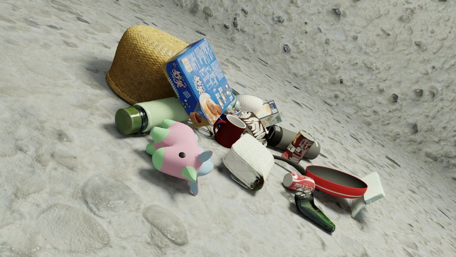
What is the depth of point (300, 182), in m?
1.008
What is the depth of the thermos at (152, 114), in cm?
88.0
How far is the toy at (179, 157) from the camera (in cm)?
79.5
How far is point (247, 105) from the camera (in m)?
1.208
